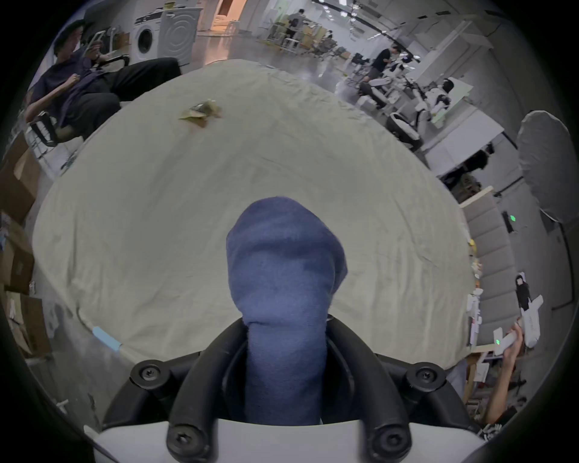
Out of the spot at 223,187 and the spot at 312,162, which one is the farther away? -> the spot at 312,162
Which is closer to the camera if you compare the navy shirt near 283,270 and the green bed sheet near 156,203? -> the navy shirt
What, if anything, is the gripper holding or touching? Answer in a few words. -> A piece of blue fabric
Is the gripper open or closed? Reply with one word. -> Closed
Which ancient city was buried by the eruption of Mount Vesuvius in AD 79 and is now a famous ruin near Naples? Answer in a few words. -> Pompeii
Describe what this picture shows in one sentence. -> A wide-angle view from a gripper shows a blue cloth item above a large surface covered with a pale sheet, with a seated person, cardboard boxes and a large workspace around it.
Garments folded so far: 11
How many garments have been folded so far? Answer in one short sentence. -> So far, 11 garments have been folded.
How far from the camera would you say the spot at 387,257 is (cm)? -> around 33.7 cm
